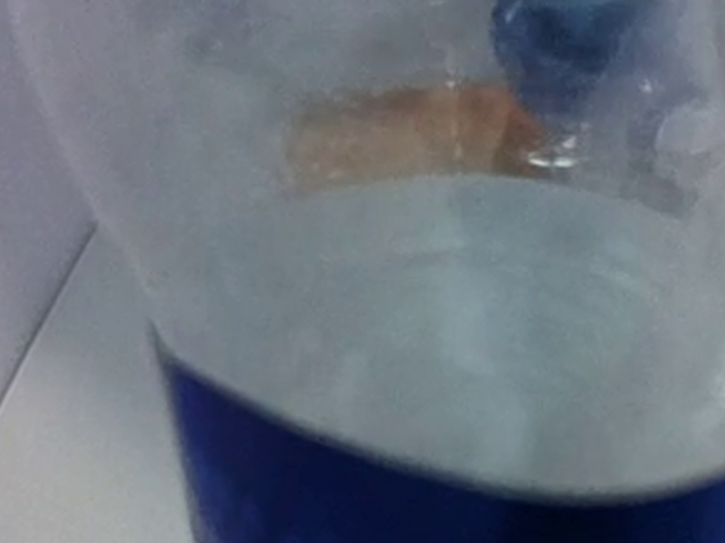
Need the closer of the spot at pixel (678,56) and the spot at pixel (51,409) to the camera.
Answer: The spot at pixel (678,56) is the nearer one.
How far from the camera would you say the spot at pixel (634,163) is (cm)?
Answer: The camera is 25.4 cm from the spot at pixel (634,163).
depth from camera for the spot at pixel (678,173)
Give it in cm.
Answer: The depth is 24.8 cm.
